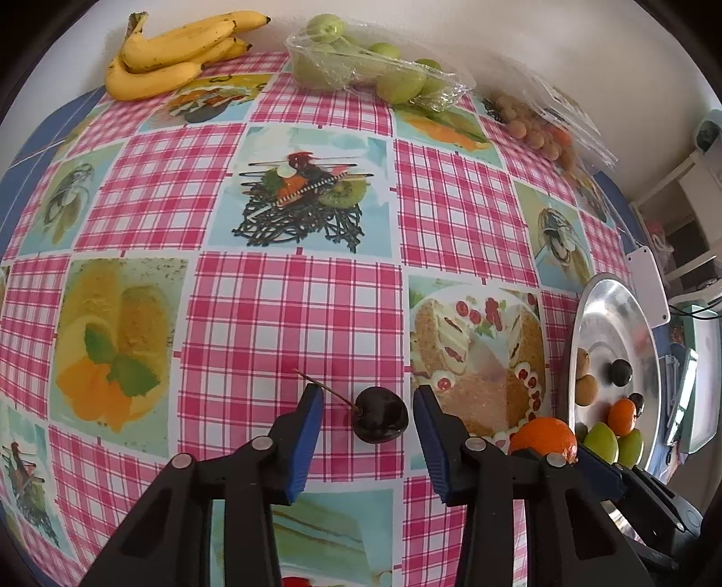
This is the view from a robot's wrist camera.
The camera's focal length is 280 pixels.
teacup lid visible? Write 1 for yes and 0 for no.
0
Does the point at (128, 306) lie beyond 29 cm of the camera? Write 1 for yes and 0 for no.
0
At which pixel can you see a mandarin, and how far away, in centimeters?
(544, 440), 10 cm
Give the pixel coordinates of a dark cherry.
(380, 420)
